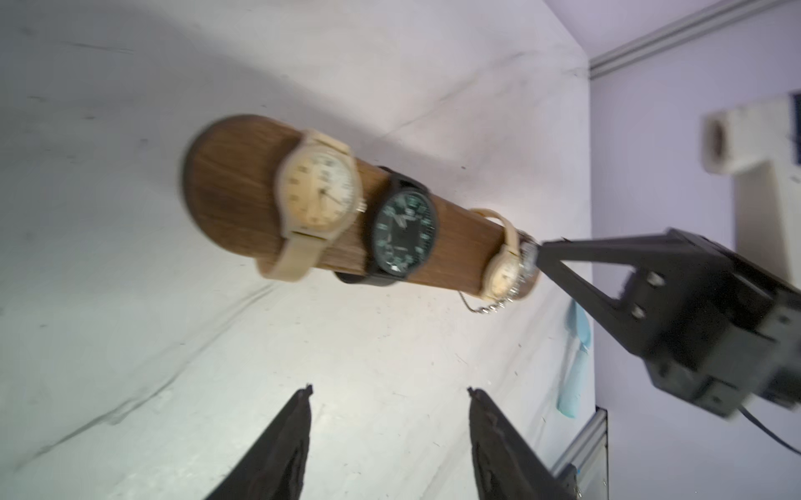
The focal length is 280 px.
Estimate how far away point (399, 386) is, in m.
0.250
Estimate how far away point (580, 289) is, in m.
0.190
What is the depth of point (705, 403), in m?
0.139
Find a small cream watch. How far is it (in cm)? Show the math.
Location: (318, 183)
Edges: (276, 201), (355, 217)
Apparent size = sqrt((355 - 276)**2 + (217 - 201)**2) = 81 px
True size ~ 3.0 cm
Depth = focal length * true size / apparent size = 280 * 3.0 / 81 = 10.4 cm
